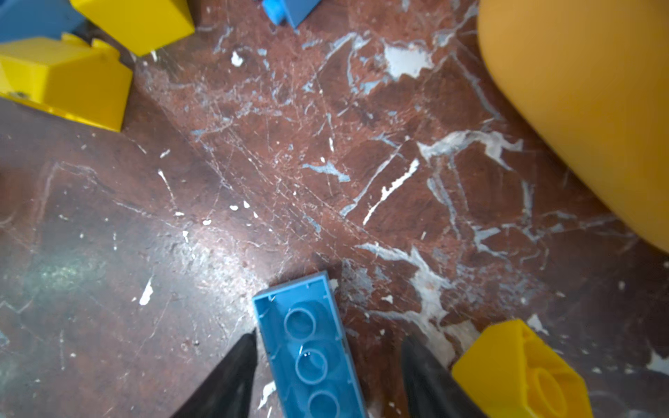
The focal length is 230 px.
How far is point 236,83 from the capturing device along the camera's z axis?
112 millimetres

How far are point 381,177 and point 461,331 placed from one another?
7.1 cm

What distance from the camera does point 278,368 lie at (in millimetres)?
97

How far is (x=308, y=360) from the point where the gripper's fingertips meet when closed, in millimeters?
11

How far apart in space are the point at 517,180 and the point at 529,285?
41 millimetres

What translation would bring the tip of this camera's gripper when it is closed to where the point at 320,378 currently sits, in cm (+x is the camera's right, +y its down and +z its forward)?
(-0.1, 1.3, 0.0)

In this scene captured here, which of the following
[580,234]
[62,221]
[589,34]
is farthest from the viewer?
[62,221]

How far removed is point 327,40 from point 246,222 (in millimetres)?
87

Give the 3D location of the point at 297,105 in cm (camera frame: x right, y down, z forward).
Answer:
(-1.3, -4.5, 10.9)

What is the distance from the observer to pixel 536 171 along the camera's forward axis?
0.325 ft

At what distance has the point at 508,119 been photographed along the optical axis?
0.10 metres

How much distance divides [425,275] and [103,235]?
0.507ft

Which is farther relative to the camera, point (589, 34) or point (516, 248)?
point (516, 248)

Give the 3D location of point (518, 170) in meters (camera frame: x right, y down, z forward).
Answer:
(0.082, -0.016, 0.100)

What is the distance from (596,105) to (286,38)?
0.11 m

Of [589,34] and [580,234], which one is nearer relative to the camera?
[589,34]

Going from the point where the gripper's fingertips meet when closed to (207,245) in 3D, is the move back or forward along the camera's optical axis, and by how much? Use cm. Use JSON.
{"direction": "forward", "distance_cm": 1.8}

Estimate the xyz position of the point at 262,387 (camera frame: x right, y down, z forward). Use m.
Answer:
(-0.029, 0.077, 0.109)

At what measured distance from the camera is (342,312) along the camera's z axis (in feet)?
0.35

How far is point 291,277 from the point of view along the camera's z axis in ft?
0.35

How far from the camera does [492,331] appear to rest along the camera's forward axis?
0.10m

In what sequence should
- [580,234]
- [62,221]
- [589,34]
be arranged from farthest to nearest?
[62,221], [580,234], [589,34]

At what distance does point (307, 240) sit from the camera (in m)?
0.11

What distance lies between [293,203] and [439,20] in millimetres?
100

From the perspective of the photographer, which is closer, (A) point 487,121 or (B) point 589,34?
(B) point 589,34

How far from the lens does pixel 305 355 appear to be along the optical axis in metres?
0.10

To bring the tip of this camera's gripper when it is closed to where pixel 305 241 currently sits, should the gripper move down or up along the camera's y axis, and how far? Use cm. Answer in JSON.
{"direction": "up", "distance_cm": 3.7}
